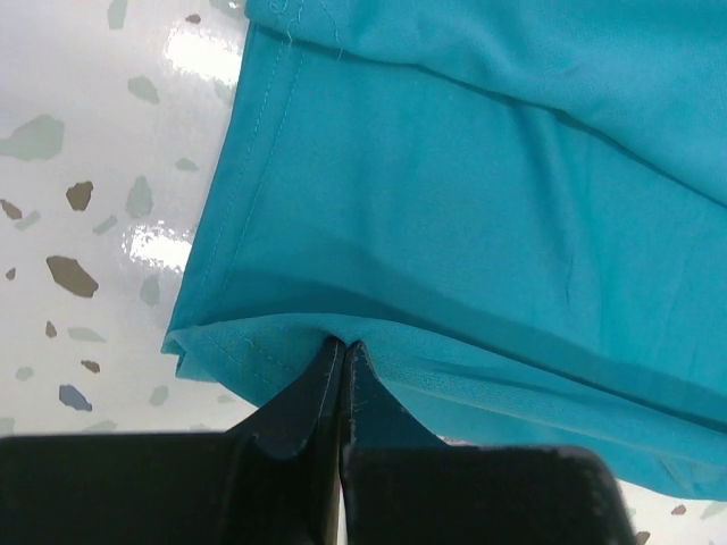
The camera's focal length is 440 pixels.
[request] Distance from point <609, 97> to the teal cloth at <454, 228>?
1: 3.3 in
2: 6.2 in
3: 1.7 in
[reply] 1
[request] Measure how far point <205, 61> and point <609, 424> are from each other.
1: 5.3 in
2: 9.5 in
[reply] 2
[request] From this vantage point, how far off is the teal cloth at <454, 228>?
1: 7.6 in
2: 4.1 in
[reply] 1
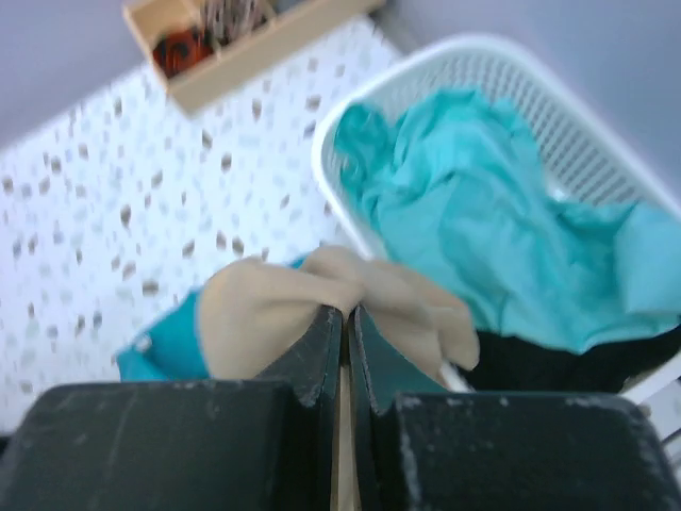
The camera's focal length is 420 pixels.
[request] Distance from the white basket at <511, 75> to the lighter teal cloth at <468, 203>?
1: 5.4 in
2: 11.5 in
3: 51.1 in
4: 24.2 in
[reply] 1
[request] Measure how far point <116, 72> and point <119, 86> are from each other.
1: 1.2 in
2: 3.0 in
3: 1.9 in
[reply] 3
[request] From this vantage point, how far off is the white basket at <511, 75>?
1: 16.2 in
2: 3.0 in
3: 9.2 in
4: 5.2 in
[reply] 1
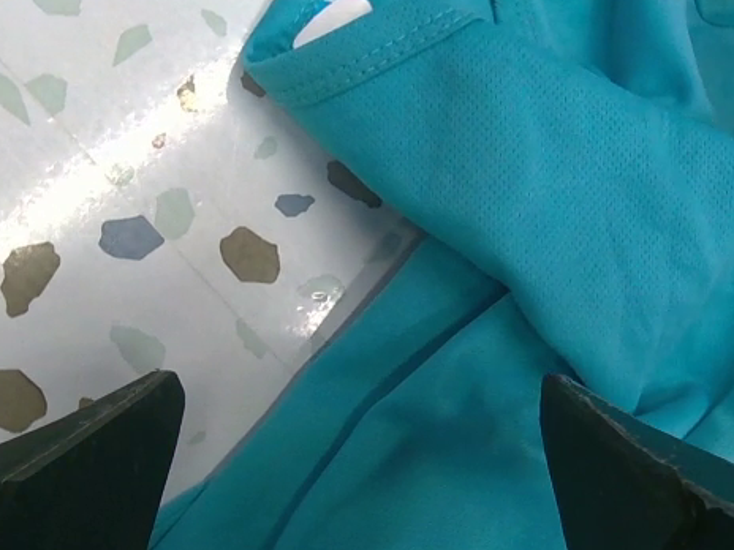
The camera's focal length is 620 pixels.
[request] Distance from point <418, 432> to the teal t-shirt at <573, 217>?
1: 6.0 in
2: 1.3 in
3: 2.8 in
[reply] 3
[request] Measure how far point <412, 122> and point <163, 239> are from each other.
1: 4.7 in
2: 2.9 in
[reply] 2
[request] From this vantage point, how far off is point <412, 122>?
1: 2.3 in
2: 3.8 in
3: 6.3 in
4: 10.3 in
[reply] 3
